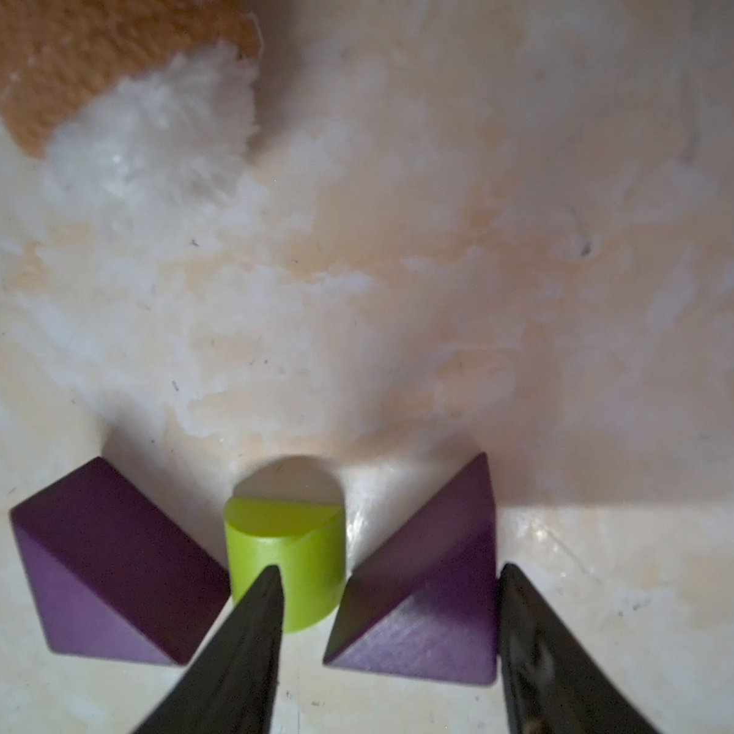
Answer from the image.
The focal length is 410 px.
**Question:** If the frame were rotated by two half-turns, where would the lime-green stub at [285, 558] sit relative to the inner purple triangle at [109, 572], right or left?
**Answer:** right

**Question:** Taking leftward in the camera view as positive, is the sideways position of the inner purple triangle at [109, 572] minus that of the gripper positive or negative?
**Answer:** positive

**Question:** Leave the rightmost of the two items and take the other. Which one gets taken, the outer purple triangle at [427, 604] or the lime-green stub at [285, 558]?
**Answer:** the lime-green stub

